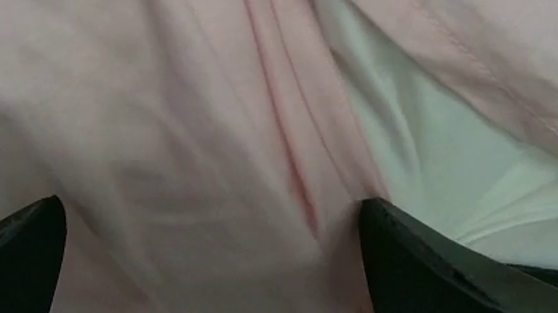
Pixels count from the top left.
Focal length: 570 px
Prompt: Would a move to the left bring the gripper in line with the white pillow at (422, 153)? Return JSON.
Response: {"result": false}

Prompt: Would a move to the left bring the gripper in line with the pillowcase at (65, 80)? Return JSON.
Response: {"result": true}

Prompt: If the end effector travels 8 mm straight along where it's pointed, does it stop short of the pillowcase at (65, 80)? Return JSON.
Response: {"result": true}

